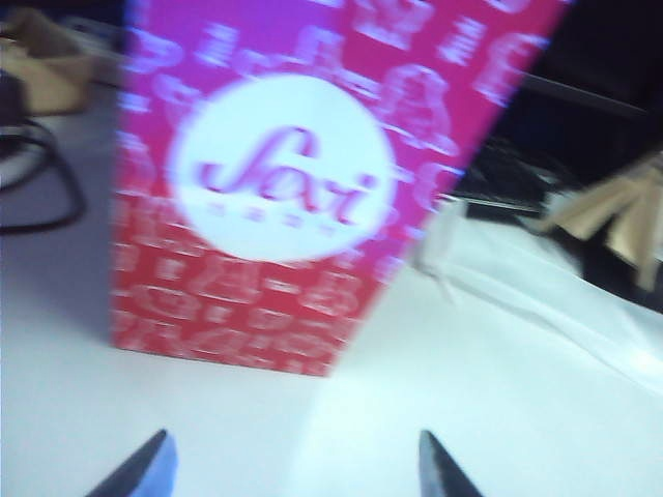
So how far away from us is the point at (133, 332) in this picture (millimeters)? Depth: 240 millimeters.
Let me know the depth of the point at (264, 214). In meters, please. Its depth is about 0.190 meters.
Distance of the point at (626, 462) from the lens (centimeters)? Maybe 31.0 centimeters.
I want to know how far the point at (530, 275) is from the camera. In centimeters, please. 46.3 centimeters or so.
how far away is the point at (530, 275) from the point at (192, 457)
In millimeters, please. Estimated: 360 millimeters.
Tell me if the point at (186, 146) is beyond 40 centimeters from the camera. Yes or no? No
